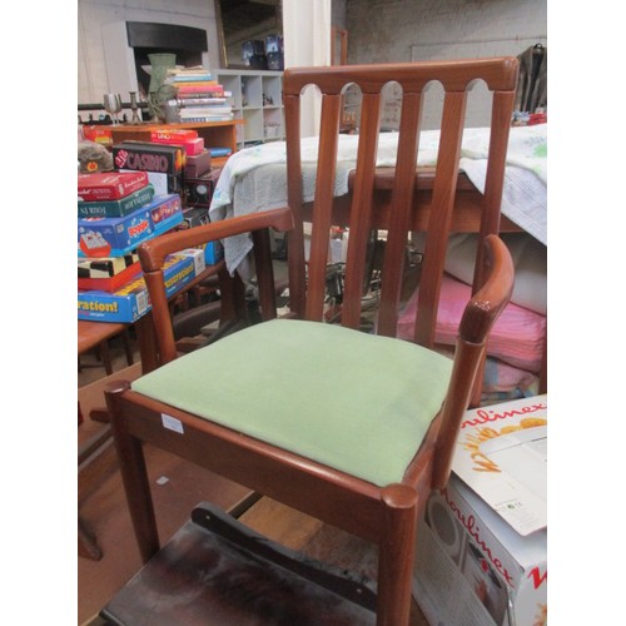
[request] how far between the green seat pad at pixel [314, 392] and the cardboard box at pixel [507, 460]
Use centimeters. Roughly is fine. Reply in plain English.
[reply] Straight line: 41 cm.
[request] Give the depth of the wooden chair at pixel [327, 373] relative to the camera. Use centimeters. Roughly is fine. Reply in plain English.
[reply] It's about 114 cm away.
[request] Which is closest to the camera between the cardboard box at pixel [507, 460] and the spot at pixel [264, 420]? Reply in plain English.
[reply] The nearer one is the spot at pixel [264, 420].
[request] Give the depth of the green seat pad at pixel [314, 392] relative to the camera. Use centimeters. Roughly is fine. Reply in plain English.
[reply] It's roughly 110 cm from the lens.
